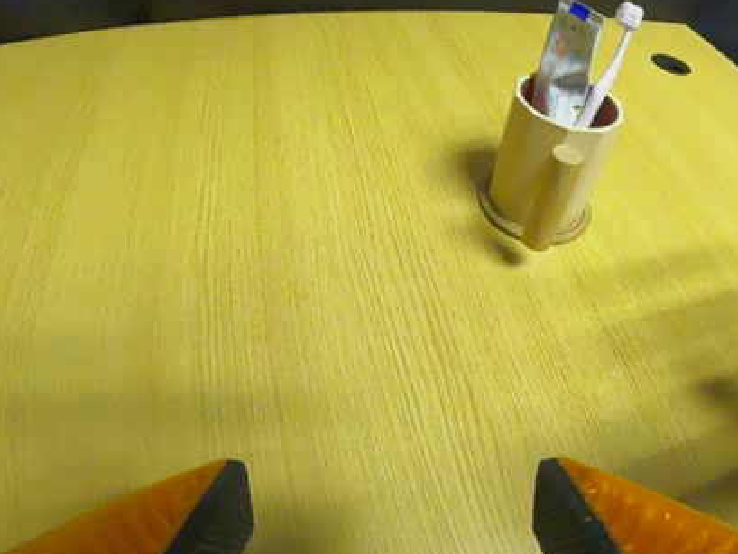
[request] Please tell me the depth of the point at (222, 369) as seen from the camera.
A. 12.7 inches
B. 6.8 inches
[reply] A
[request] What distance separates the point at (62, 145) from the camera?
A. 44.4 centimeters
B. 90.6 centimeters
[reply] A
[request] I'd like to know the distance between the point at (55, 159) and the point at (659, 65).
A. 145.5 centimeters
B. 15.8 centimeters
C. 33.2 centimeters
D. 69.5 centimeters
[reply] D
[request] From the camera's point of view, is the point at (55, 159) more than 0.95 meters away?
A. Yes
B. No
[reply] B
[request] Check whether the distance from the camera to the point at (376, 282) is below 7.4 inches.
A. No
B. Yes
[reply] A
